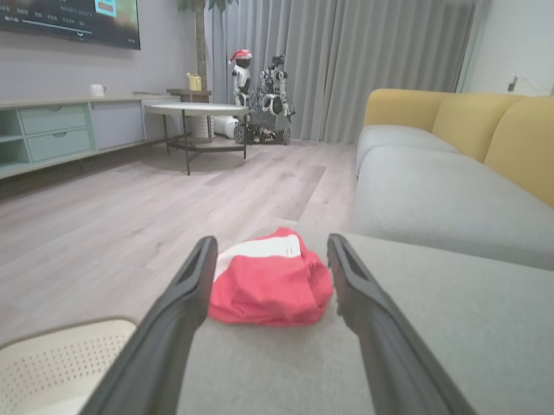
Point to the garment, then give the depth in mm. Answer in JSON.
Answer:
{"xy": [270, 283], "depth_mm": 303}

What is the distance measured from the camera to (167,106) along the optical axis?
2.097 metres

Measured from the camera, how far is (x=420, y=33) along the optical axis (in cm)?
319.3

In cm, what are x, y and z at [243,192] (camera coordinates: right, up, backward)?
(-21.5, 9.8, -180.5)

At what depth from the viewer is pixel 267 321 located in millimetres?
321

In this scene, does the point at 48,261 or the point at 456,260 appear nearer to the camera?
the point at 456,260

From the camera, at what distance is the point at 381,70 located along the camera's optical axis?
342.6 centimetres

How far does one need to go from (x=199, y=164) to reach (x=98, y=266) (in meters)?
1.500

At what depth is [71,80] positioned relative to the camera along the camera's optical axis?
2022 millimetres

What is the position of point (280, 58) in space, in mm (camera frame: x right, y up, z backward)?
(39, 1787, -3425)

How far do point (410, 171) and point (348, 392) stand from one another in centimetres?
94.7

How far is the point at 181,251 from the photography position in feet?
3.695

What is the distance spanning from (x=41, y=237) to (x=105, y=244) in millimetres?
301

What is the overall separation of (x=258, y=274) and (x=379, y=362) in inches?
10.39

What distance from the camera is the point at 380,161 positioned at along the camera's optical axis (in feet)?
4.117

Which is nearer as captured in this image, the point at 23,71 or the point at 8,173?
the point at 8,173

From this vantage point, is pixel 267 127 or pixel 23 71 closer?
pixel 23 71

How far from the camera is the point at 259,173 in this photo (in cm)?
222.7
